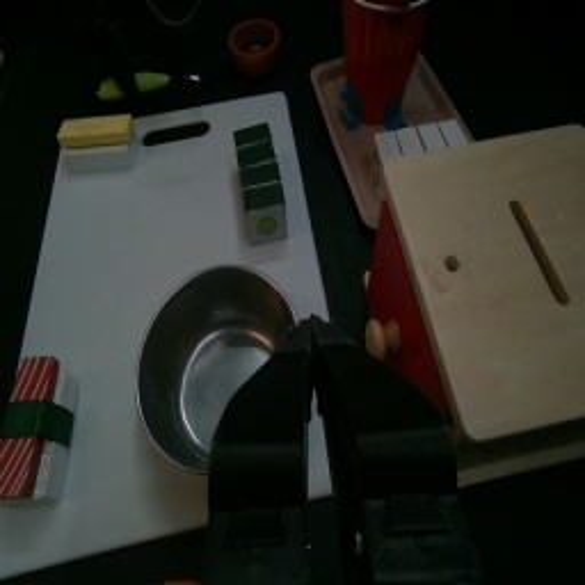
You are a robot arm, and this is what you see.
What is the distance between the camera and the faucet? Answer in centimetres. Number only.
Not in the image
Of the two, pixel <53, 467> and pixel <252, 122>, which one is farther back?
pixel <252, 122>
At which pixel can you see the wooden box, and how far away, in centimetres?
<492, 252>, 21.0 centimeters
